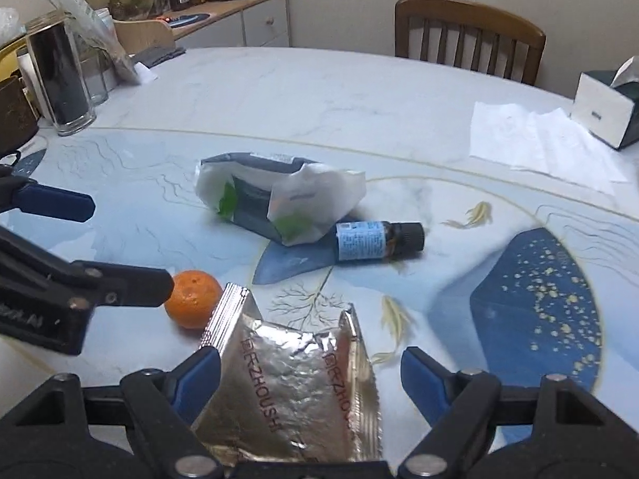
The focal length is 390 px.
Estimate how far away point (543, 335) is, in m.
0.217
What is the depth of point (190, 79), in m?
0.541
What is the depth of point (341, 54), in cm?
57.5
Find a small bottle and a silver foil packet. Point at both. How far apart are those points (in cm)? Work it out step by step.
Small bottle: at (360, 238), depth ~ 25.2 cm
Silver foil packet: at (295, 395), depth ~ 17.3 cm
Difference across the image ~ 8.6 cm
Depth difference = 25.2 - 17.3 = 7.9 cm
Total distance = sqrt(difference across the image**2 + depth difference**2) = sqrt(8.6**2 + 7.9**2) = 11.7 cm
